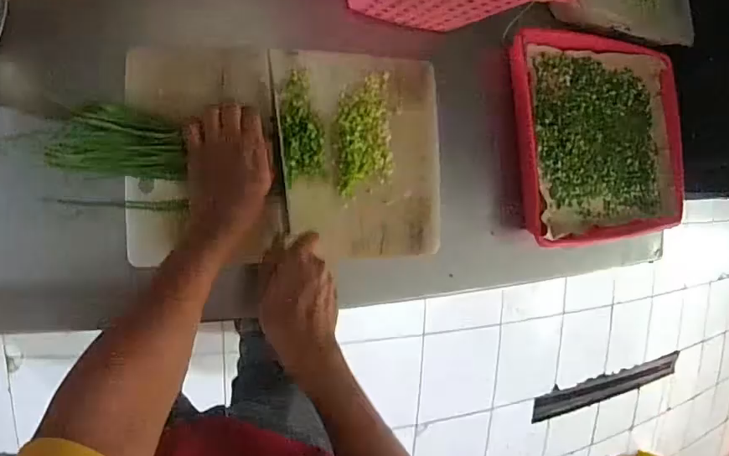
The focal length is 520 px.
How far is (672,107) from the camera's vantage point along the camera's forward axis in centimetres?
75.0

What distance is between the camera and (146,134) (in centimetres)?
47.9

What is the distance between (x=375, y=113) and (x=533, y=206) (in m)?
0.238

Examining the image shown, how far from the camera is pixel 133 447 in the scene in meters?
0.297

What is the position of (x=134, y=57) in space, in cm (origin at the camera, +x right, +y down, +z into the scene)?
(-23.4, -18.2, 47.9)

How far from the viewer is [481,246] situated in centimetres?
65.5

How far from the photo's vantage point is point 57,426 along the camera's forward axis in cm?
27.1

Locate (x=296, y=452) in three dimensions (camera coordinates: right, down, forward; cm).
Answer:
(-5.2, 19.8, 42.2)

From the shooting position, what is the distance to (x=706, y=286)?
235.1cm

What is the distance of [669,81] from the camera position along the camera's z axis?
735mm

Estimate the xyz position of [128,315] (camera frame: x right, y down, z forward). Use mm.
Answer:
(-168, 64, 340)

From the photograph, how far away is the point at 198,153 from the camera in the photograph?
0.471m

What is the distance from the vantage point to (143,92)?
0.477 meters
